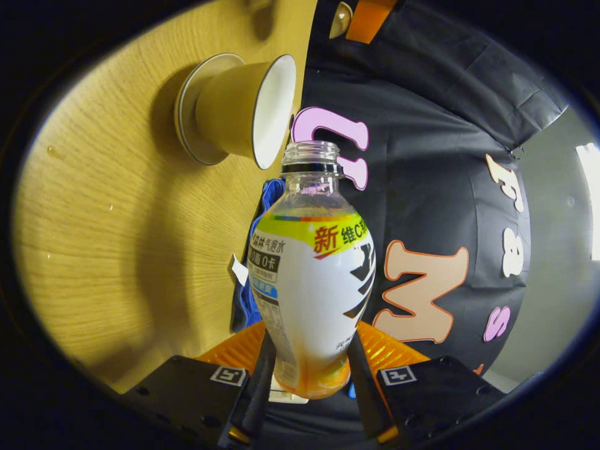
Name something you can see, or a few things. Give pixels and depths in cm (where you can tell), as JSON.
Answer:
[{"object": "teacup", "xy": [239, 112]}, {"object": "bottle", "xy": [314, 275], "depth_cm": 7.3}, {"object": "lid", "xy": [341, 19]}]

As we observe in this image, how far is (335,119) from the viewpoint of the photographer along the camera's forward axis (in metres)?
0.69

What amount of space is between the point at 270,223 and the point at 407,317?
686 millimetres

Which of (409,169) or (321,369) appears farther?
(409,169)

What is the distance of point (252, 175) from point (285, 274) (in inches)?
9.02

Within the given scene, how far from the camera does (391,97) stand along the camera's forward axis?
27.46 inches

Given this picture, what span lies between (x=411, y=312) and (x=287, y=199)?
2.244ft

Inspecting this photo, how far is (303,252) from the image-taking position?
7.3 cm

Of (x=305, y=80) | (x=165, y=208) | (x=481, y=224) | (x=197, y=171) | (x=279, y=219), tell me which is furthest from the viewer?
(x=305, y=80)

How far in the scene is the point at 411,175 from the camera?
2.250 feet

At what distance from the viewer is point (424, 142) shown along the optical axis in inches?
27.72

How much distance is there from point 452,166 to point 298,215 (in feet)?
3.13

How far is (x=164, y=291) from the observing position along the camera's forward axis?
11.0 centimetres

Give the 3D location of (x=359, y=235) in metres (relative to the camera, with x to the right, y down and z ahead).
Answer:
(0.025, 0.005, 0.082)

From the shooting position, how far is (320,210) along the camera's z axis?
0.271 feet

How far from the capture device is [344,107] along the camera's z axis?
0.71m

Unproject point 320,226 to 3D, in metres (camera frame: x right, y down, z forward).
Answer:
(0.008, 0.001, 0.077)
